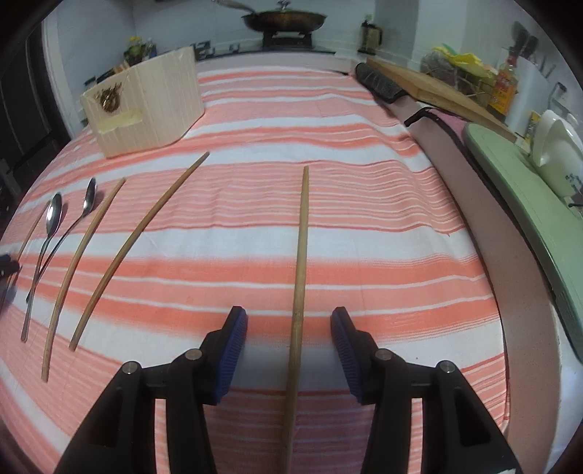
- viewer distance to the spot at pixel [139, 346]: 0.111m
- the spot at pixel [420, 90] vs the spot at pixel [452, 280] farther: The spot at pixel [420, 90]
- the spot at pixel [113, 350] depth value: 0.107m
